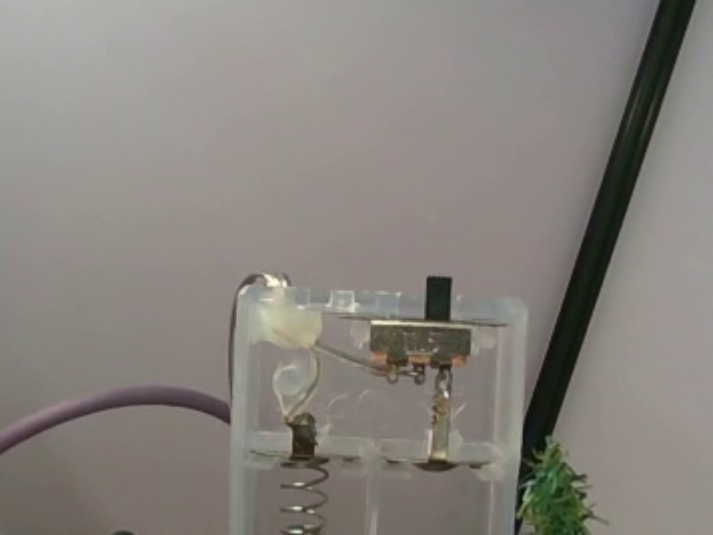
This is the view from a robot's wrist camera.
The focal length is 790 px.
* **camera depth of the spot at pixel column 517, row 337:** 8.9 centimeters
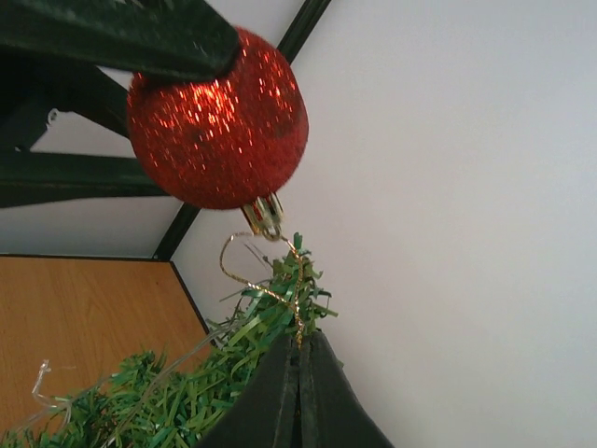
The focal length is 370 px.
* **camera depth of the spot at pixel column 412, row 116:** 54.6 centimeters
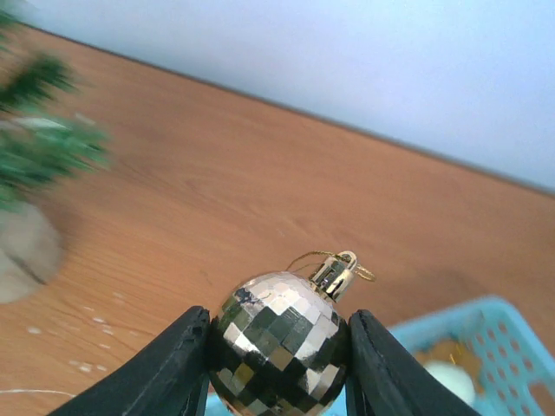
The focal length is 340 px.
* **camera depth of the spot at pixel column 85, row 52:** 57.8 centimeters
